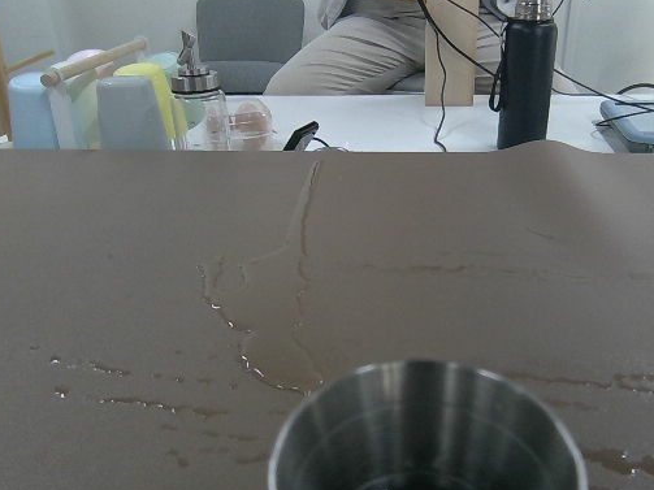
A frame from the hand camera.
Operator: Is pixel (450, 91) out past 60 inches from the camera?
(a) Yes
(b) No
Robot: b
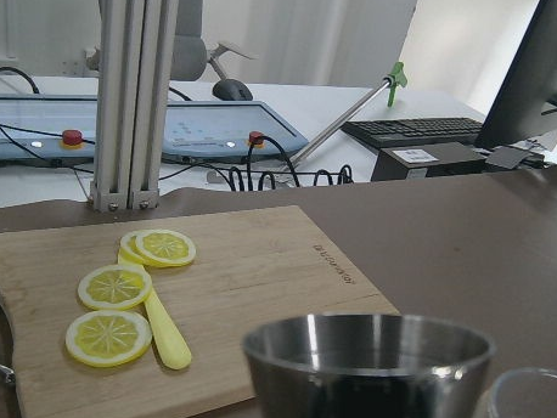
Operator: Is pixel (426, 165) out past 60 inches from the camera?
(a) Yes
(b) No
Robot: b
